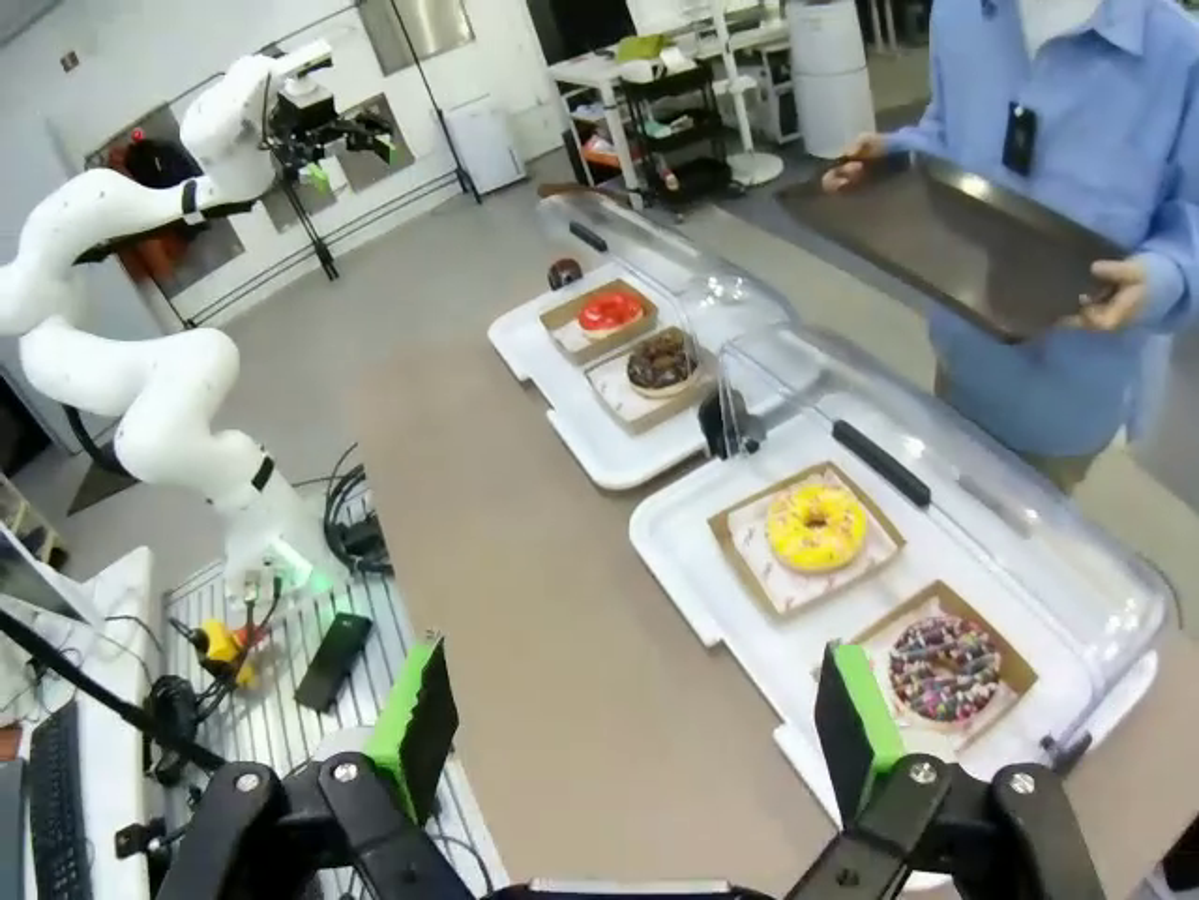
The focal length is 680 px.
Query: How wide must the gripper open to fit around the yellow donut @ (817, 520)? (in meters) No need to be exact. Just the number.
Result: 0.09
